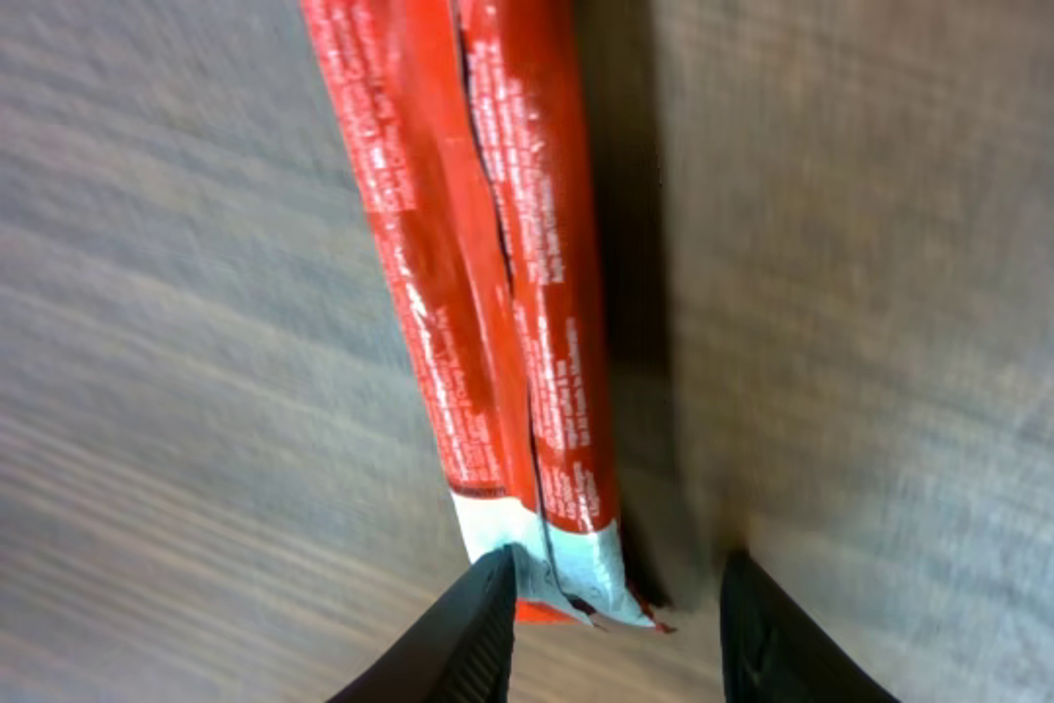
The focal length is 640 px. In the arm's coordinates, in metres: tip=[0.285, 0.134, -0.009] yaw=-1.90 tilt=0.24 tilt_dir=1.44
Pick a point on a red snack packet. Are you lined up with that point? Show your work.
Red snack packet: pixel (449, 71)
Going straight down, the gripper lands at: (617, 582)
Gap right in the image ≈ -0.017 m
Gap up in the image ≈ 0.070 m
Image right, in the arm's axes = (cos(yaw), sin(yaw)) = (cos(-1.90), sin(-1.90)) = (-0.323, -0.946)
Image up, in the arm's axes = (-sin(yaw), cos(yaw)) = (0.946, -0.323)
Move = gap right · image right + gap up · image up = -0.017 · (-0.323, -0.946) + 0.070 · (0.946, -0.323) = (0.072, -0.007) m
New position = tip + move = (0.285, 0.134) + (0.072, -0.007) = (0.357, 0.127) m
Length of the move = √(0.072² + (-0.007)²) = 0.072 m
Lined up (within 0.02 m)? 0.072 ≥ 0.02, so no
